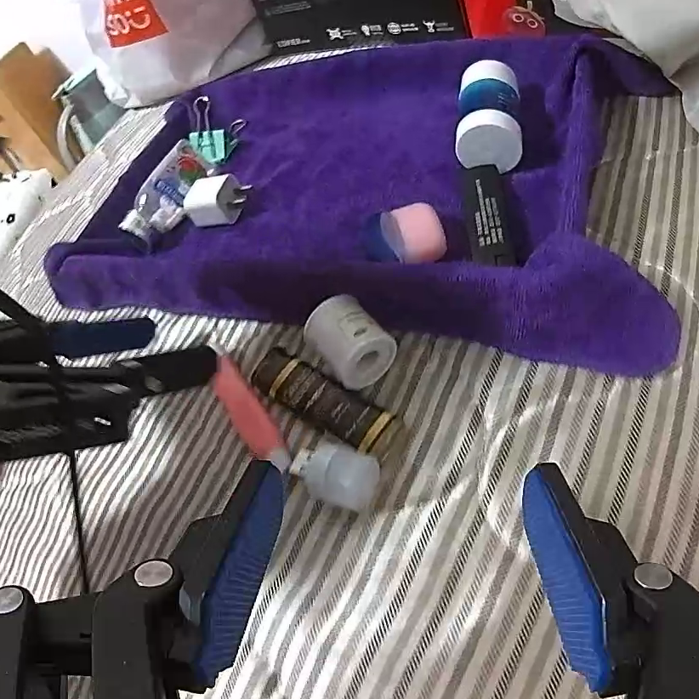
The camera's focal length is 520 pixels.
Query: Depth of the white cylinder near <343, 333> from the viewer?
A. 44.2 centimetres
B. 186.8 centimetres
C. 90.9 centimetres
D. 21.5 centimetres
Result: D.
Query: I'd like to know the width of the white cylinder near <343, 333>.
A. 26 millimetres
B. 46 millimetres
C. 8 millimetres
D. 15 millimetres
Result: A.
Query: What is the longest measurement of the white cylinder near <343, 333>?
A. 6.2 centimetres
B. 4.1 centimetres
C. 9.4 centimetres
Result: B.
